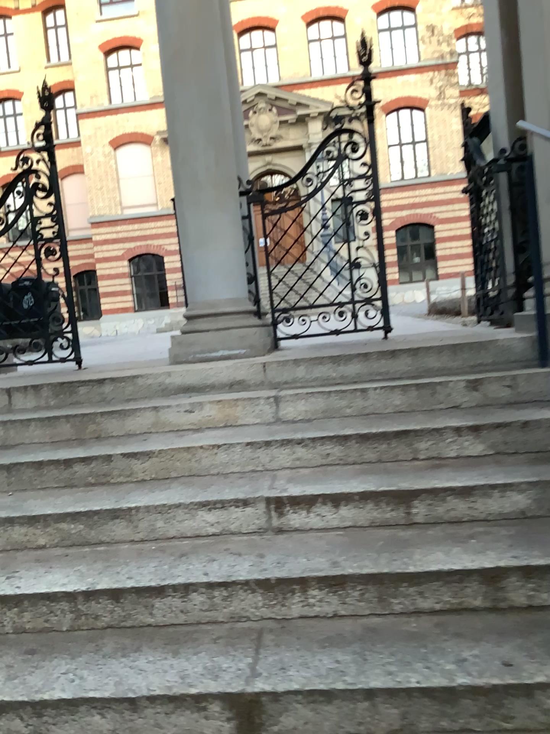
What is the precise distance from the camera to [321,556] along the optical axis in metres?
1.87

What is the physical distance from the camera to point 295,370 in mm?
3139

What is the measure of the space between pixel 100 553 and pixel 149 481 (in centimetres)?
38

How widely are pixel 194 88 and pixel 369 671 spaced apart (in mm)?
3191

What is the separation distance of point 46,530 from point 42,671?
2.13 feet

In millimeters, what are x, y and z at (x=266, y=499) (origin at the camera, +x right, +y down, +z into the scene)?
(-26, 504, 2193)

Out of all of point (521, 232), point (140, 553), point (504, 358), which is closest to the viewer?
point (140, 553)

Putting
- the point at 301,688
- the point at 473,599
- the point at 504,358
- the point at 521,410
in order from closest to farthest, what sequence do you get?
the point at 301,688 < the point at 473,599 < the point at 521,410 < the point at 504,358

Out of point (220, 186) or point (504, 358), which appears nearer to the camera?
point (504, 358)

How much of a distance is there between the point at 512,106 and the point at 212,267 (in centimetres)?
210

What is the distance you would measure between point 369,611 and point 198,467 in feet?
3.06

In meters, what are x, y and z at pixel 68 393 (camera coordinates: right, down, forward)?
(-1.09, 0.18, 3.25)

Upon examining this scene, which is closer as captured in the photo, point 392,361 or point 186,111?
point 392,361

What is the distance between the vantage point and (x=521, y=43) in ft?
11.7

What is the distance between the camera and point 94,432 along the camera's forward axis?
2.82 metres

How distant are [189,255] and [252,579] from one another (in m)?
2.22

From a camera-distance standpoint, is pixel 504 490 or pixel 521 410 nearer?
pixel 504 490

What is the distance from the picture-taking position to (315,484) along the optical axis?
2.22 metres

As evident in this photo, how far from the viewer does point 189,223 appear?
141 inches

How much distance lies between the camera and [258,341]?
362 centimetres

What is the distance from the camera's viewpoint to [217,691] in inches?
59.8

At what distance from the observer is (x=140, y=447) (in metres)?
2.60

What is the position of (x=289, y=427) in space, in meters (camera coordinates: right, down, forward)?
(0.07, 0.29, 2.61)
